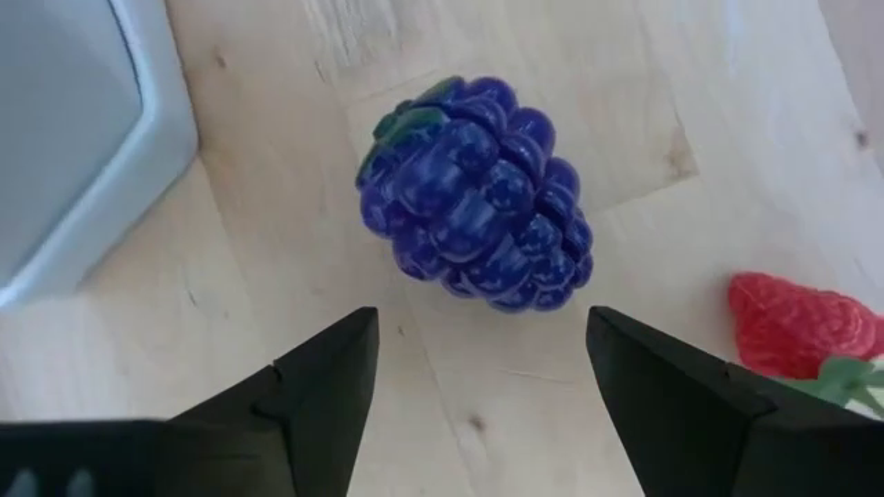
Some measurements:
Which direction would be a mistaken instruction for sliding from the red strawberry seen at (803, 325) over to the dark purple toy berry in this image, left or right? Right.
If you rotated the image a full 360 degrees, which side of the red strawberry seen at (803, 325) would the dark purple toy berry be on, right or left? Left.
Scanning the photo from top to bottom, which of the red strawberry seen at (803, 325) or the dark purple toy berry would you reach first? The dark purple toy berry.
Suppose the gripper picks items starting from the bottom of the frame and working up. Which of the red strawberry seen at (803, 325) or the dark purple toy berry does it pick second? The dark purple toy berry.
